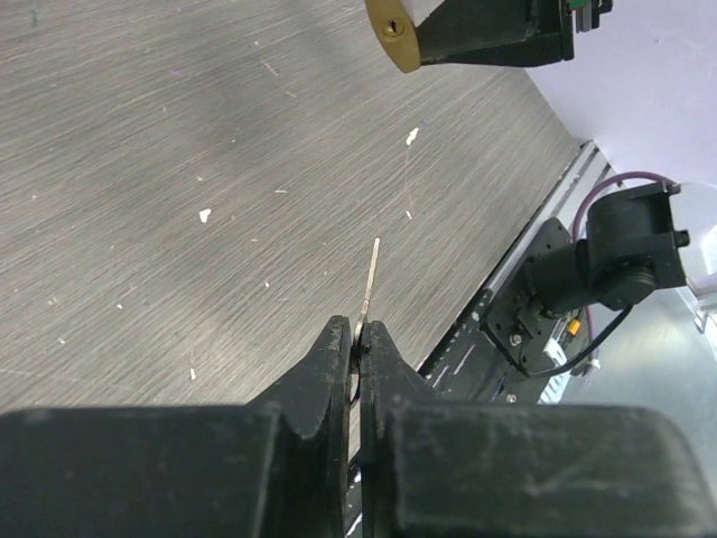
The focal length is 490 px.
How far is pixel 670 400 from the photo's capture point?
58.6 centimetres

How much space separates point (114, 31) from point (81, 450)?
0.383 m

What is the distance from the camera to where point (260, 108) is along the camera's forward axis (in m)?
0.385

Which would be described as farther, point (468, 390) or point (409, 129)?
point (409, 129)

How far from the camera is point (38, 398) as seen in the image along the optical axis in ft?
0.805

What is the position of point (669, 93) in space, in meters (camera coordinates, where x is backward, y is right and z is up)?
(-0.605, 0.393, 0.221)

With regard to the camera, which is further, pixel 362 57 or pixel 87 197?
pixel 362 57

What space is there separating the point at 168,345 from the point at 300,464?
0.874ft

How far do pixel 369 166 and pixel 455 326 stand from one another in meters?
0.162

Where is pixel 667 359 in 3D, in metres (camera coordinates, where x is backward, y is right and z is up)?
(-0.613, 0.396, -0.116)

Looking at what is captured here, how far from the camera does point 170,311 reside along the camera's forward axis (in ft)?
0.972

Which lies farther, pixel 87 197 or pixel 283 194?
pixel 283 194

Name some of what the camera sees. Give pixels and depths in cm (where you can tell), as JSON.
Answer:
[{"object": "small silver key", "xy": [371, 277]}, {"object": "padlock", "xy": [396, 34], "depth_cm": 21.9}]

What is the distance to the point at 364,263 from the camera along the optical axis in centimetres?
39.2

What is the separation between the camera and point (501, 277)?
0.481 meters

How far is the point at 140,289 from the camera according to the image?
0.952ft

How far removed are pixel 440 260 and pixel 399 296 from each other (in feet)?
0.214

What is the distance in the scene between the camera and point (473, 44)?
0.763 feet
